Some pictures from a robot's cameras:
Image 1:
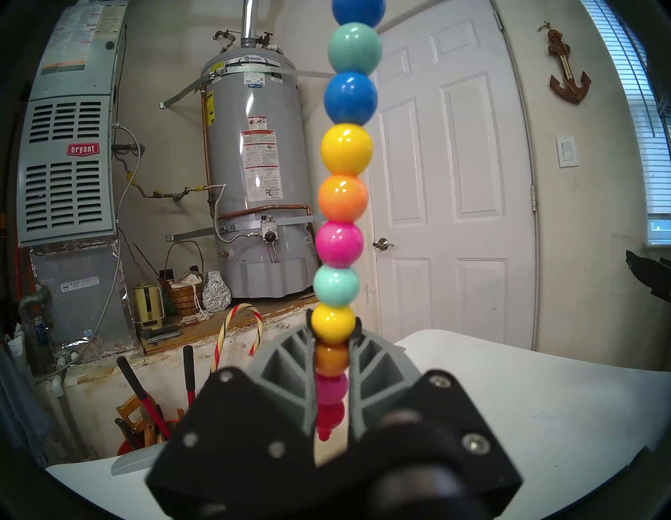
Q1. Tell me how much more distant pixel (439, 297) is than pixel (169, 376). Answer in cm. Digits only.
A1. 37.1

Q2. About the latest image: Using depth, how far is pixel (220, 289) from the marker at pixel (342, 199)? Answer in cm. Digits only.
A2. 144.0

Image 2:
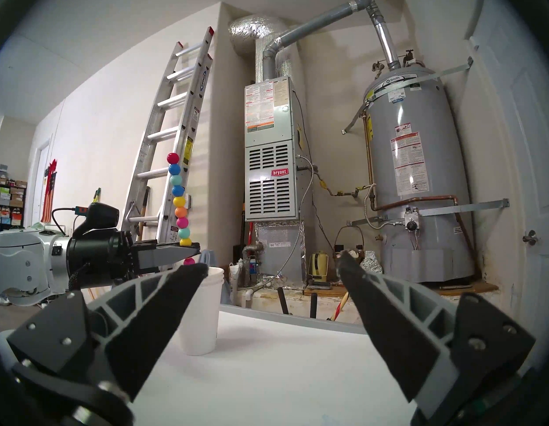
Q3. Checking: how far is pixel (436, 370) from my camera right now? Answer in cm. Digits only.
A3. 5.3

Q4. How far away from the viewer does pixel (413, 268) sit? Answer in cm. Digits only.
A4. 113.3

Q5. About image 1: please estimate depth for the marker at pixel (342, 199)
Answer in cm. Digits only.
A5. 8.1

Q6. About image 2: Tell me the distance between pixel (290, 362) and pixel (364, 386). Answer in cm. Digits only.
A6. 10.6

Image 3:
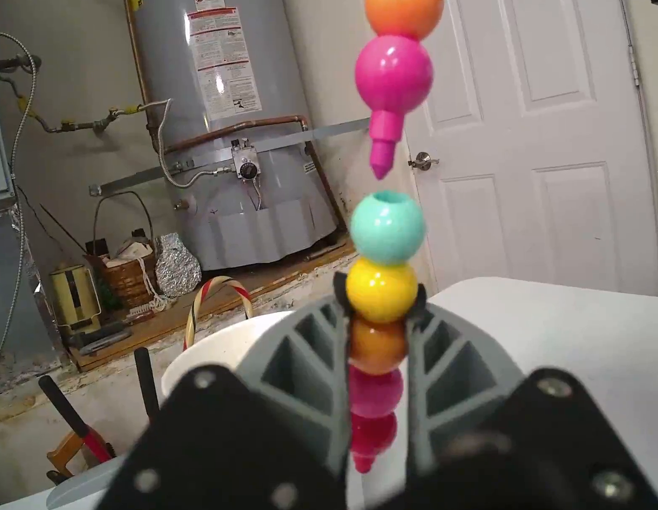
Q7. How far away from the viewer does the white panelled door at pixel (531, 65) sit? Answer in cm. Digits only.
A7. 104.7

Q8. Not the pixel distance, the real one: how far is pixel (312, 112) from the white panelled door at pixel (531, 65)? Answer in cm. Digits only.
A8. 97.7

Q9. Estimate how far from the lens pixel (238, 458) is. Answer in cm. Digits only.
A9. 6.9

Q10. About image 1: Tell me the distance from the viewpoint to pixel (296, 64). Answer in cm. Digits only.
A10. 169.0

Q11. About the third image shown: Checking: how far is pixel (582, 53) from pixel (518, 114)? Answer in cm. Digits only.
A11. 25.2

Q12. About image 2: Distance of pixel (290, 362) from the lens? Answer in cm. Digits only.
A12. 28.2

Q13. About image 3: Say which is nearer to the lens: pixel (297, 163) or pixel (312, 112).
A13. pixel (297, 163)

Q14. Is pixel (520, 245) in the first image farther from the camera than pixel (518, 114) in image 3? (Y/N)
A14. N.

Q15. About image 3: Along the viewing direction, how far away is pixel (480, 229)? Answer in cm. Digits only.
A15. 138.5

